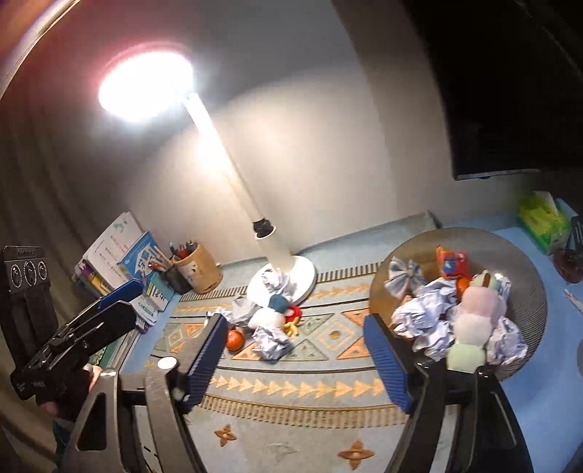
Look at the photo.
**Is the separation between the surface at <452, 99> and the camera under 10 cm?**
no

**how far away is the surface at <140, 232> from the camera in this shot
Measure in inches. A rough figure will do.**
23 in

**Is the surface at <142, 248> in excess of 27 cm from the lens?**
yes

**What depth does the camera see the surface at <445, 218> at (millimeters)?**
415 mm

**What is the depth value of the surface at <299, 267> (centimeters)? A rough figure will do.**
49 cm

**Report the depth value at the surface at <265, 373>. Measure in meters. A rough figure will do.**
0.34 m

